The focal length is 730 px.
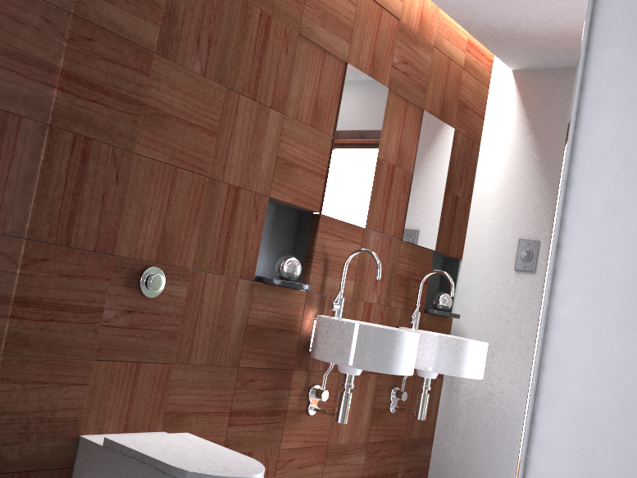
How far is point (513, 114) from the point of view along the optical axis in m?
1.14

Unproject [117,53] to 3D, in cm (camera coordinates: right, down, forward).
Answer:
(-51, -47, 183)

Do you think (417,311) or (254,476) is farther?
(254,476)

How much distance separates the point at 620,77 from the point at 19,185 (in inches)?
59.4

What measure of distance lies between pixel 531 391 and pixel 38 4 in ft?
5.27

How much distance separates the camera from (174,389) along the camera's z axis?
4.92ft

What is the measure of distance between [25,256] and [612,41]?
153 centimetres

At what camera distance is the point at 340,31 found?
139 centimetres

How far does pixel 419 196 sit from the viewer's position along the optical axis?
1216 millimetres

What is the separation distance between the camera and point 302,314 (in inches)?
52.2

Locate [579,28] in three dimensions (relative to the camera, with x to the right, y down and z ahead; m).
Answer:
(0.39, -0.32, 1.10)

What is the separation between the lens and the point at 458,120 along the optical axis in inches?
47.1

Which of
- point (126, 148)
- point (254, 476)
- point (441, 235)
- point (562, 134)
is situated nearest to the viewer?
point (562, 134)

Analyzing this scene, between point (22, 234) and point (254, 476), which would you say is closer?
point (254, 476)

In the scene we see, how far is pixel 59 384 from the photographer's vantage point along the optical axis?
1.75 meters

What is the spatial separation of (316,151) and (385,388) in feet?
1.51

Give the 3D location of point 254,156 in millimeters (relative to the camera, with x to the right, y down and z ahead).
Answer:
(-130, -168, 1471)

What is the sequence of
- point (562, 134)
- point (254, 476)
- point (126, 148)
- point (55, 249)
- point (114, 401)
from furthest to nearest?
1. point (55, 249)
2. point (126, 148)
3. point (114, 401)
4. point (254, 476)
5. point (562, 134)

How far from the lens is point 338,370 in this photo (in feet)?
4.12

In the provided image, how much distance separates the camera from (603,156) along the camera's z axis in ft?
3.49

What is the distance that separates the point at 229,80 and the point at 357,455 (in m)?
0.82

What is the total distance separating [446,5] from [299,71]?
32 cm

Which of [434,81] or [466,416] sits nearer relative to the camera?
[466,416]
